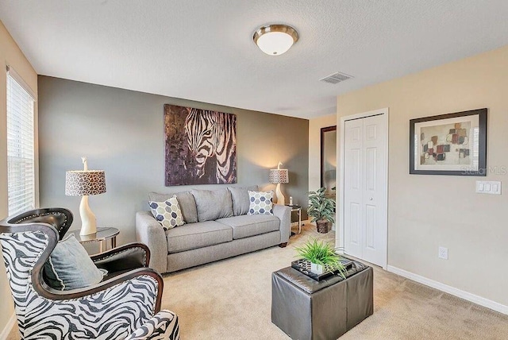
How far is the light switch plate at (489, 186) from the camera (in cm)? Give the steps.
Edge pixels: (475, 187), (501, 187)
Real size ≈ 24.1 cm
Size in pixels = 501 − 475 = 26 px
Focal length ≈ 240 px
Depth = focal length × real size / size in pixels = 240 × 24.1 / 26 = 222.5 cm
